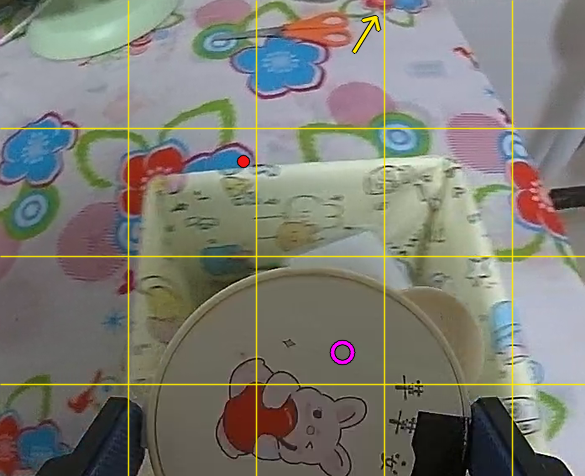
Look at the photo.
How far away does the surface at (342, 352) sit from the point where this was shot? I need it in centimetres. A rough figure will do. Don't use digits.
Eleven centimetres

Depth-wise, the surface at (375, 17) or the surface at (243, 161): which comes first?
The surface at (243, 161)

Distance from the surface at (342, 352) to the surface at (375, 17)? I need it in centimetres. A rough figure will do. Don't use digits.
Forty-four centimetres

